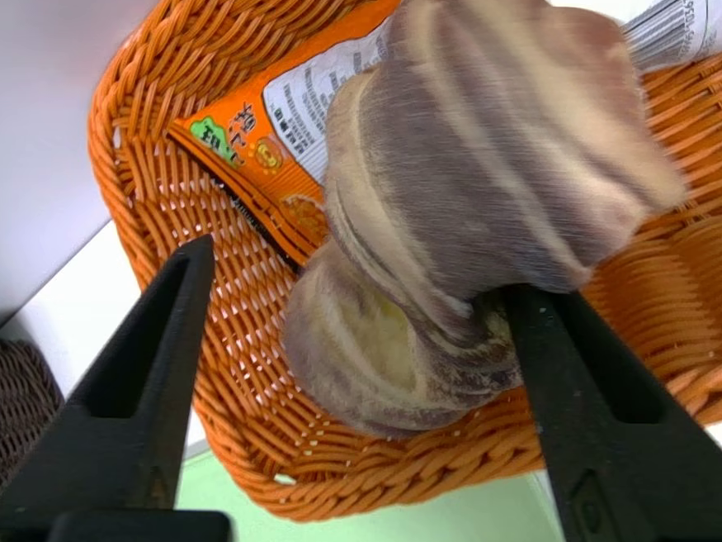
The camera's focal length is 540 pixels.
Query: How far from the camera would you say the spot at [439, 474] is? Tell me briefly.
Result: The spot at [439, 474] sits about 168 millimetres away.
Query: distance the spot at [439, 474] and the spot at [180, 11]
Tell me briefly.
Result: About 187 millimetres, straight-line.
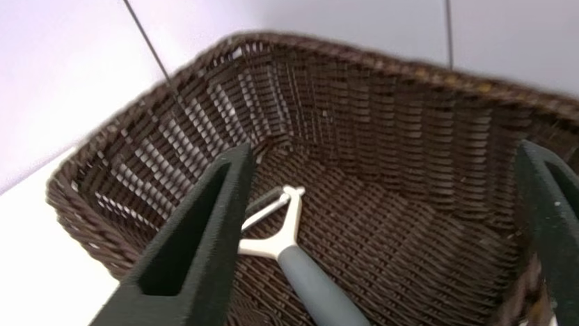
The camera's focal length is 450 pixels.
Query: How far from the camera would you say the spot at [292, 243] is? Tell me briefly.
Result: The spot at [292, 243] sits about 299 millimetres away.
Query: distance the spot at [403, 107] and the peeler at [322, 292]
Tell me briefly.
Result: About 125 millimetres, straight-line.
